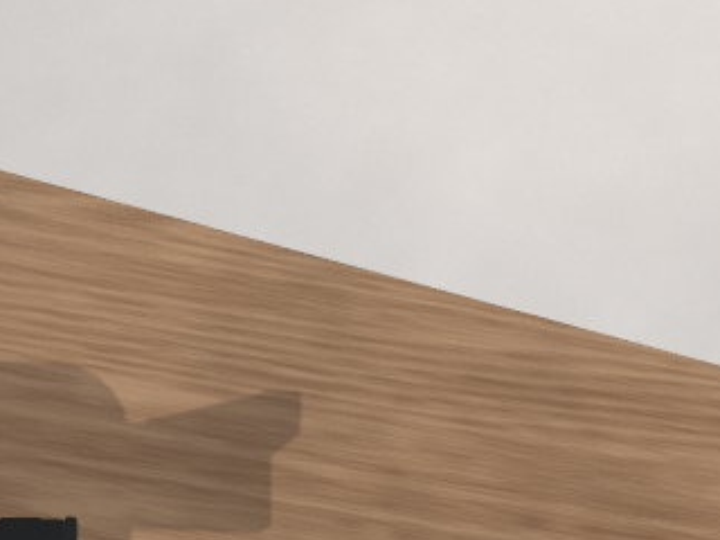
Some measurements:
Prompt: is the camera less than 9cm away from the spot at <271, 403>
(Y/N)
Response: N

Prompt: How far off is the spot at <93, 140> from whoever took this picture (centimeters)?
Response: Roughly 19.6cm.

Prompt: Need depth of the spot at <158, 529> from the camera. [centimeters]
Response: About 21.9cm.

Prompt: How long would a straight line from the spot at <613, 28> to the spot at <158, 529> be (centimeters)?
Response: About 15.2cm apart.

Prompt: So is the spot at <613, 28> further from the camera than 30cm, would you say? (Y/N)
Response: N

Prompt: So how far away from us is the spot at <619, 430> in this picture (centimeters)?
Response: Roughly 21.9cm.

